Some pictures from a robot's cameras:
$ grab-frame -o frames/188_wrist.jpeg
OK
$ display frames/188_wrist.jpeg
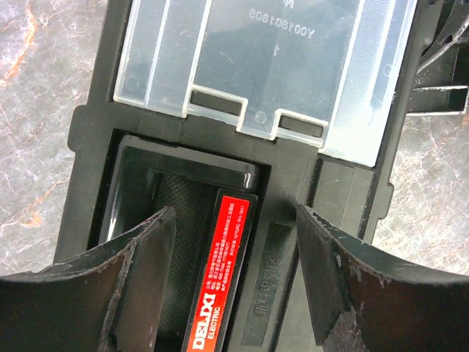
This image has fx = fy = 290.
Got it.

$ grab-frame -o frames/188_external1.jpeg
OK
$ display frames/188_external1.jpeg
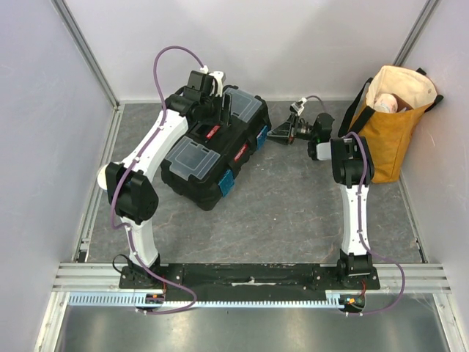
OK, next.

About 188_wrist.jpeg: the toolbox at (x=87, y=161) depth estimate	5 in
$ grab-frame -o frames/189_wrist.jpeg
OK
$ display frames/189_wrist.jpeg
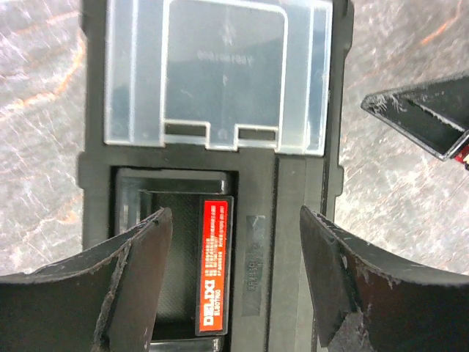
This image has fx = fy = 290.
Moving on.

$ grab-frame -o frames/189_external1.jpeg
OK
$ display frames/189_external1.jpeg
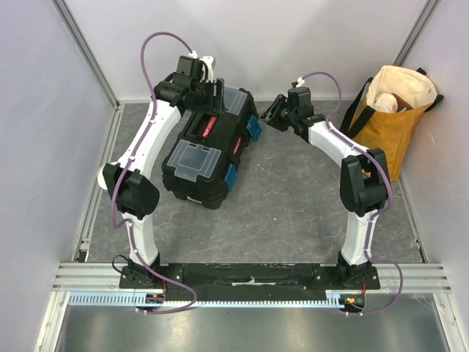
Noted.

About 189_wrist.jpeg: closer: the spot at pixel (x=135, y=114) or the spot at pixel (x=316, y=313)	The spot at pixel (x=316, y=313)
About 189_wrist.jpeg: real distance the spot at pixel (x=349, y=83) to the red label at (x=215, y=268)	14 in
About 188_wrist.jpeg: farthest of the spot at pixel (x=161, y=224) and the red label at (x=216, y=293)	The red label at (x=216, y=293)
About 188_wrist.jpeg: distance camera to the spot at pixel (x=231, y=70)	6 in
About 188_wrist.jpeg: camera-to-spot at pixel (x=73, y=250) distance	6 in
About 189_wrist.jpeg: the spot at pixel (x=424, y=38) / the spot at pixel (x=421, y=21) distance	1 in
